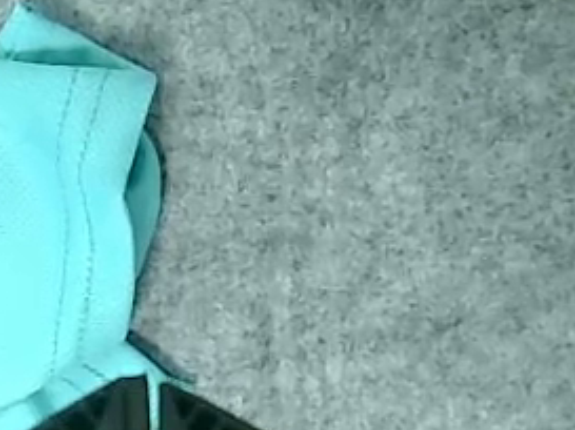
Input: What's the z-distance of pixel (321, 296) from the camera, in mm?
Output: Approximately 230 mm.
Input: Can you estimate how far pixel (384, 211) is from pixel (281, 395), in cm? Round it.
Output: Approximately 5 cm.
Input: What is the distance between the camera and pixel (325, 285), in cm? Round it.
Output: I'd estimate 23 cm.
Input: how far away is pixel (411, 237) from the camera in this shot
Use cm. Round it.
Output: Close to 23 cm.
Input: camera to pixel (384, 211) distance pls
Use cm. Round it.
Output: It's 23 cm away.
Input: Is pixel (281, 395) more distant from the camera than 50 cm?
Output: nope
